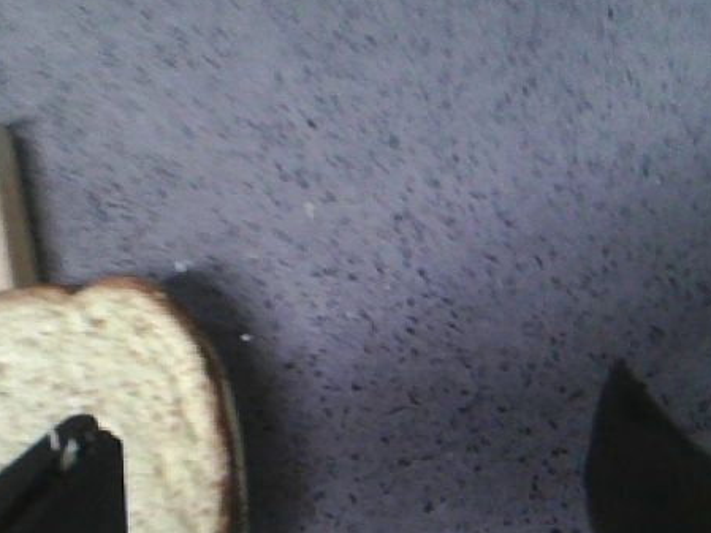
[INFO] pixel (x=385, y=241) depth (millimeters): 227
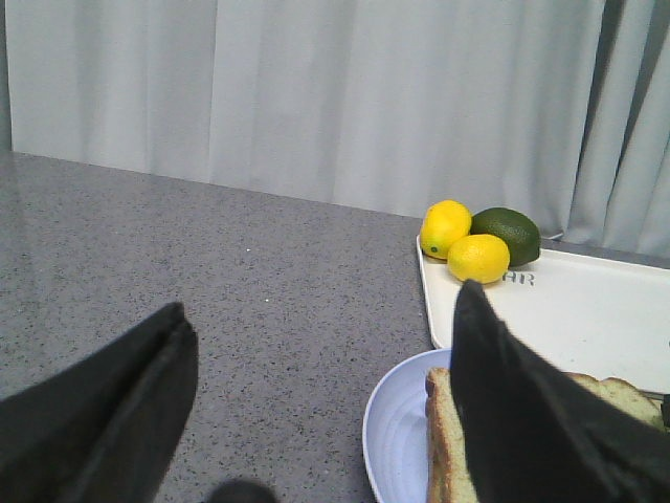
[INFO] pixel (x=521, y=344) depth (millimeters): 91
